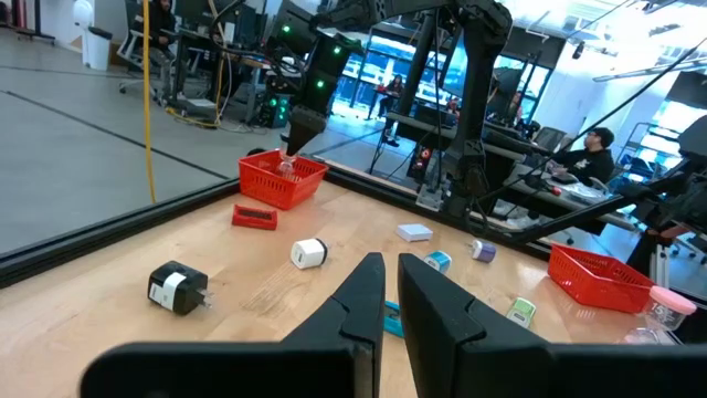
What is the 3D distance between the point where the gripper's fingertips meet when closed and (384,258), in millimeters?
425

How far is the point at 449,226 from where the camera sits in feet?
2.444

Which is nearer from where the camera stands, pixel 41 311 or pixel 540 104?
pixel 41 311

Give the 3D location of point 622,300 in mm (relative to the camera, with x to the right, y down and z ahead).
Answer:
(432, 157, 576)

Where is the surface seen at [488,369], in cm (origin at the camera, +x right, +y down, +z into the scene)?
(1.8, 2.3, 4.9)

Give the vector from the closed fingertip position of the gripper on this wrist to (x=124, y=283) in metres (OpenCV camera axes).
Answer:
(-0.226, 0.055, 0.220)

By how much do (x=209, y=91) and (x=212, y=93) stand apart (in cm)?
4.5

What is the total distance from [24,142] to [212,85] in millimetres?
2132

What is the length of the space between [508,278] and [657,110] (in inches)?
177.62

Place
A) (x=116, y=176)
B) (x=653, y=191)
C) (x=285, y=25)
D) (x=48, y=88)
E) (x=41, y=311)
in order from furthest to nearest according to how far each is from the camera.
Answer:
(x=48, y=88)
(x=116, y=176)
(x=653, y=191)
(x=285, y=25)
(x=41, y=311)

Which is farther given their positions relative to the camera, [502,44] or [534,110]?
[534,110]

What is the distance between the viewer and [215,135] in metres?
3.834

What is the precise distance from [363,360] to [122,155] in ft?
10.818

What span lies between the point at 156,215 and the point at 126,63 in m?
5.511

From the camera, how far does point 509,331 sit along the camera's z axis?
6.2 centimetres

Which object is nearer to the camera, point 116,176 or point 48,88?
point 116,176

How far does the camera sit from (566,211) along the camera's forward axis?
3.291 ft

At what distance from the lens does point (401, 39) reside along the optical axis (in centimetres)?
410.5

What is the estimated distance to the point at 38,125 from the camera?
282.3 centimetres

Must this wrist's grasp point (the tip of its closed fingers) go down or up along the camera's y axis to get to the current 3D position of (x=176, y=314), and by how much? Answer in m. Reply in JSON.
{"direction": "down", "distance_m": 0.079}

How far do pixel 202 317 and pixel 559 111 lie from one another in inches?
183.49

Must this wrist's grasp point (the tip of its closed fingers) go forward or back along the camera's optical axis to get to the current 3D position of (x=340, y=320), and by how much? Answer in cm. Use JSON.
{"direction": "back", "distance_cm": 4.4}

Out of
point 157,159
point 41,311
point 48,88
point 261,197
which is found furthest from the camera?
point 48,88

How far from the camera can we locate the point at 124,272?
34.2 cm

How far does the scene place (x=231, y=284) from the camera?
1.223ft

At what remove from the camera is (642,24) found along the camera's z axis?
141.41 inches

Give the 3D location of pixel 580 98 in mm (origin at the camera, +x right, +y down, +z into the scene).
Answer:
(2523, -1175, 3995)
